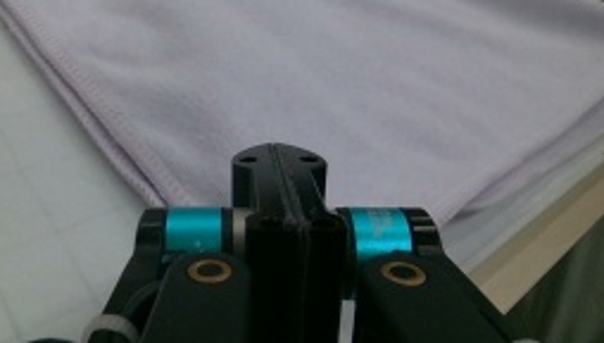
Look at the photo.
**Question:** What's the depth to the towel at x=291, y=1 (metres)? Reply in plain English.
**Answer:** The depth of the towel at x=291, y=1 is 0.261 m.

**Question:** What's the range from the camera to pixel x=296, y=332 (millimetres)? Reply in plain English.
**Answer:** In camera coordinates, pixel x=296, y=332 has a depth of 86 mm.

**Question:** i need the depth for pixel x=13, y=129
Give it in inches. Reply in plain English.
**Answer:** Pixel x=13, y=129 lies at roughly 6.1 in from the camera.

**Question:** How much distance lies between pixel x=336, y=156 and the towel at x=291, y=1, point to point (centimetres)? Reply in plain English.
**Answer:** The real-world distance between pixel x=336, y=156 and the towel at x=291, y=1 is approximately 9.9 cm.

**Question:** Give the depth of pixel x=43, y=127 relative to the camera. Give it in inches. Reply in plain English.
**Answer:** Relative to the camera, pixel x=43, y=127 sits at a depth of 6.3 in.

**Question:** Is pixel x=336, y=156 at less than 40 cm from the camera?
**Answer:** Yep

